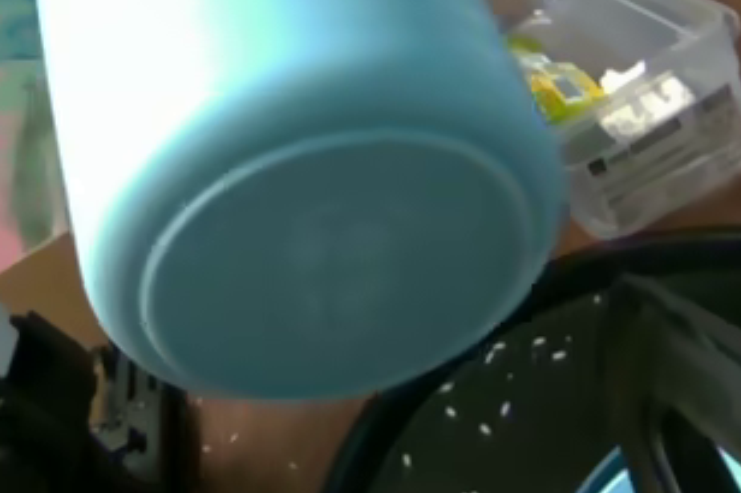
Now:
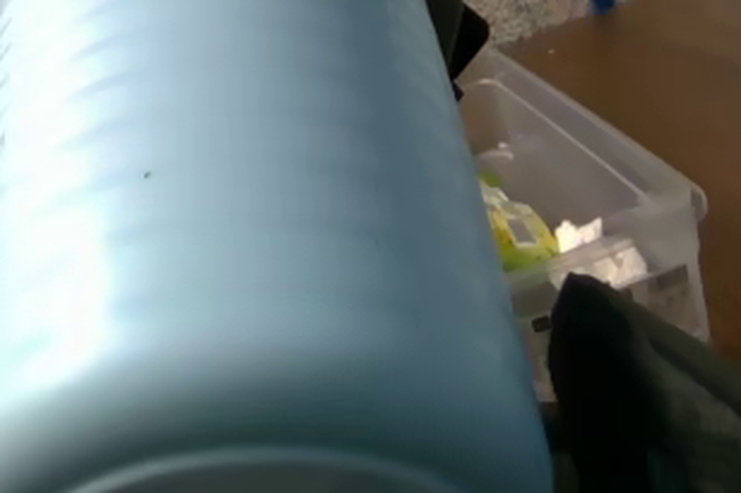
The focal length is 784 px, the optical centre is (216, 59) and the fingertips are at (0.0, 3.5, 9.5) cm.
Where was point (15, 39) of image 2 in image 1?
out of view
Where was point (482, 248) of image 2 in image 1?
[480, 4]
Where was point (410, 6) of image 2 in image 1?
out of view
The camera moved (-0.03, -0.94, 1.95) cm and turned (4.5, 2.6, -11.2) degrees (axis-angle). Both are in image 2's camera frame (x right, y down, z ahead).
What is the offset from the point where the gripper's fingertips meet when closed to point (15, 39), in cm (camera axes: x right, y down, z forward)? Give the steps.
Same point in image 1: out of view, so can't triangulate
Depth by eye ≈ 9.3 cm
Right of the camera = (x - centre x) * depth / focal length = (15 - 216) * 9.3 / 784 = -2.4 cm
Down from the camera = (y - centre y) * depth / focal length = (39 - 59) * 9.3 / 784 = -0.2 cm
Offset = (right, down, depth) - fingertips = (-2.4, -0.2, 9.3) - (0.0, 3.5, 9.5) = (-2.4, -3.7, -0.2) cm
Between the fingers? no
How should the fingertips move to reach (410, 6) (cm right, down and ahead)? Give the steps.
Same point in image 1: out of view, so can't triangulate
Depth by eye ≈ 10.1 cm
Right of the camera = (x - centre x) * depth / focal length = (410 - 216) * 10.1 / 784 = 2.5 cm
Down from the camera = (y - centre y) * depth / focal length = (6 - 59) * 10.1 / 784 = -0.7 cm
Offset = (right, down, depth) - fingertips = (2.5, -0.7, 10.1) - (0.0, 3.5, 9.5) = (2.5, -4.2, 0.6) cm
Between the fingers? no
